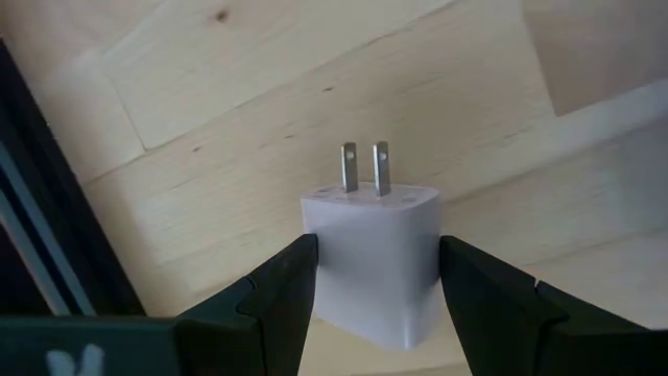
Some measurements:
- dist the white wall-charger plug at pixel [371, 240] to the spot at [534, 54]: 8 centimetres
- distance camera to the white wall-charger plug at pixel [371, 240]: 10 centimetres
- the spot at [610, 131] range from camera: 11 centimetres
